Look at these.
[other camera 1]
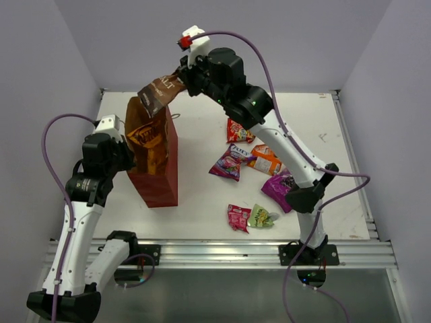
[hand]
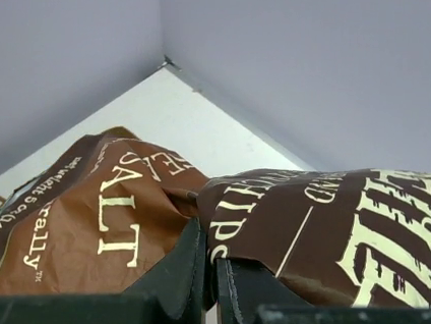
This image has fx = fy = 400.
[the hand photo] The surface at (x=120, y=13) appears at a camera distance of 708 millimetres.
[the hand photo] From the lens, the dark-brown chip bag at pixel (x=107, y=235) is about 155 millimetres away.
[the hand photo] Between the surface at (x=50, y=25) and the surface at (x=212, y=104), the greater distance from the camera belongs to the surface at (x=212, y=104).
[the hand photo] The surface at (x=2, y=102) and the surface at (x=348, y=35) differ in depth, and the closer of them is the surface at (x=348, y=35).
